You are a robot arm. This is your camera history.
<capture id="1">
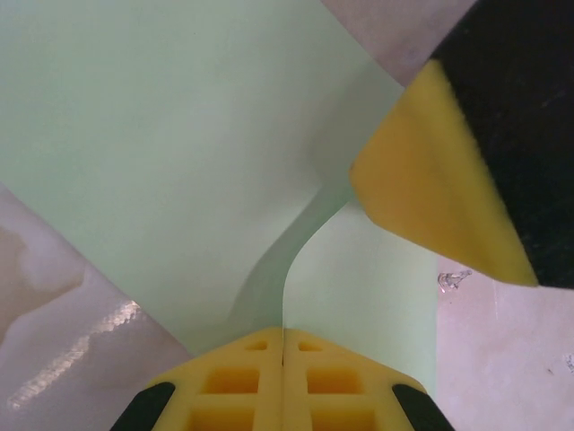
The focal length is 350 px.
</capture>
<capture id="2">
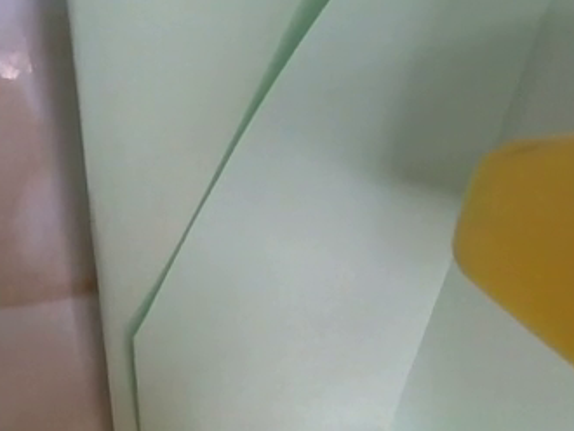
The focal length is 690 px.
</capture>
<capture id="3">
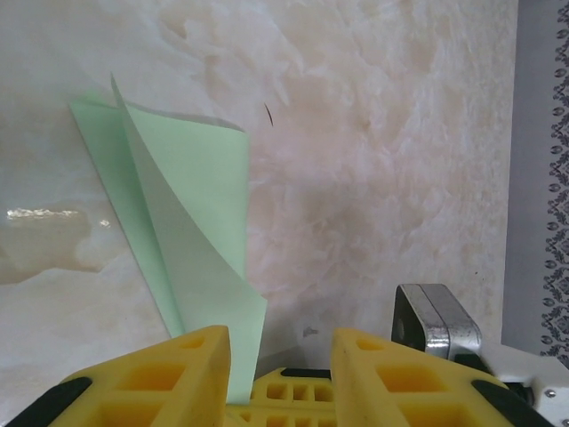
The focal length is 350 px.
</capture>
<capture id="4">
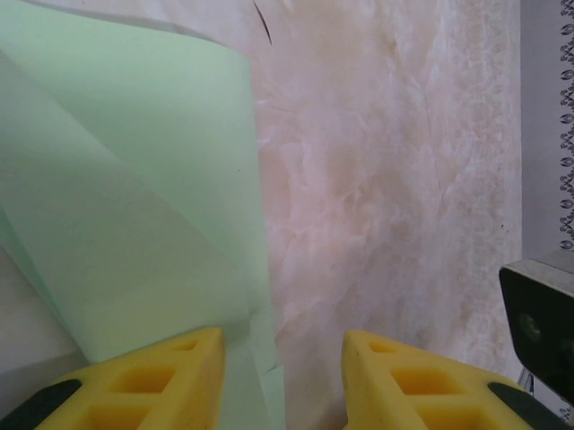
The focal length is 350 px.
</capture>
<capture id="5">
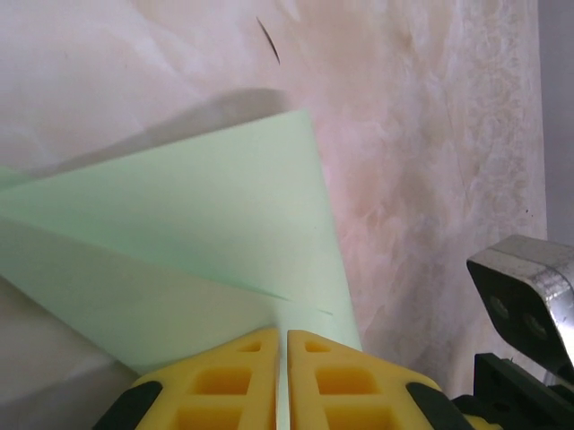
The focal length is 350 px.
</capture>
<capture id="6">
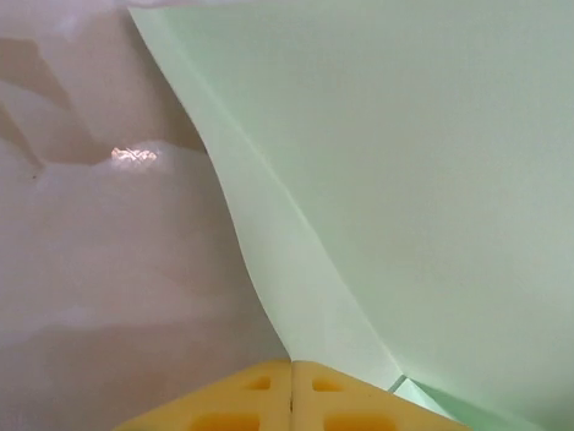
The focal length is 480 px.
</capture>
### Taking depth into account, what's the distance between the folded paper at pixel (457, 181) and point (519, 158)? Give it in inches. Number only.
0.5

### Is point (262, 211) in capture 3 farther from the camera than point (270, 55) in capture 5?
Yes

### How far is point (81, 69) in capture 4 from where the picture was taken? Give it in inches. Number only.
2.9

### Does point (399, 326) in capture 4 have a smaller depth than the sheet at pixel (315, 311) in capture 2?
No

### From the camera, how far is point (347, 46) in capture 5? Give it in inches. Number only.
5.2

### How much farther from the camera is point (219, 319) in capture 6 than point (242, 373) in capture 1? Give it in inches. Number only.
1.1

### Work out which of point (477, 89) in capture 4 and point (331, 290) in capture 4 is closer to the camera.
point (331, 290) in capture 4

